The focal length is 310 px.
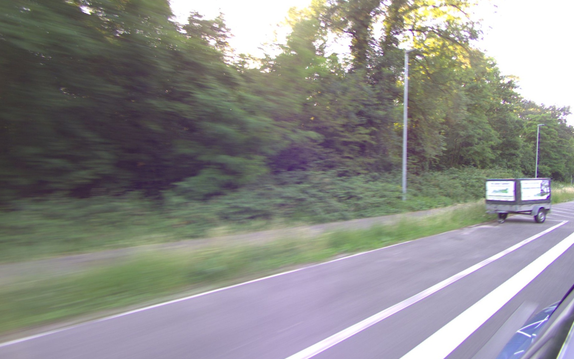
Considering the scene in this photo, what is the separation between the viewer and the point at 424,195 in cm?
1890

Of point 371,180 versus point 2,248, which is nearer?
point 2,248

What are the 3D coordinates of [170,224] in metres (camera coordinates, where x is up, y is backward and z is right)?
(-1.18, -8.31, -3.16)

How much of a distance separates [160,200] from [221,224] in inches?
119

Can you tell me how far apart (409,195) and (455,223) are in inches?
332

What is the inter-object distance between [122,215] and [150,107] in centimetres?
333

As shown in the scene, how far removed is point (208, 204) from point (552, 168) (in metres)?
59.4

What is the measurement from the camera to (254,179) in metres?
12.4

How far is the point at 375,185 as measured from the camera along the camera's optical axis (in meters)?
16.3

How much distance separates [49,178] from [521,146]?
1873 inches

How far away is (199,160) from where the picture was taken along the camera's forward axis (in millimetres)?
11636

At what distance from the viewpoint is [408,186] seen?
2044cm

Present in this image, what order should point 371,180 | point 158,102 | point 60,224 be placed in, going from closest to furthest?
point 60,224, point 158,102, point 371,180

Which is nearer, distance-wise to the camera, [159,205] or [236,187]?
[159,205]

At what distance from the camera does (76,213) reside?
7.92 meters

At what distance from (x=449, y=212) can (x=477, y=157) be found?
29185 millimetres

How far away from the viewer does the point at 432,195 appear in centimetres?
1986

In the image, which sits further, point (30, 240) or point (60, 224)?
point (60, 224)

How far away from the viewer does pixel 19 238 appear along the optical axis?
21.8ft

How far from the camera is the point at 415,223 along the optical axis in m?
9.59

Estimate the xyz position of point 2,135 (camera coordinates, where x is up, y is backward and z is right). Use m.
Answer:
(1.52, -10.80, -10.19)

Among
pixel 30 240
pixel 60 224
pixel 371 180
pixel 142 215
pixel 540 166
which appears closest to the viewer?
pixel 30 240

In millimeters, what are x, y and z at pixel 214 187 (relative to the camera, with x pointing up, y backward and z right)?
(-261, -10312, -2429)
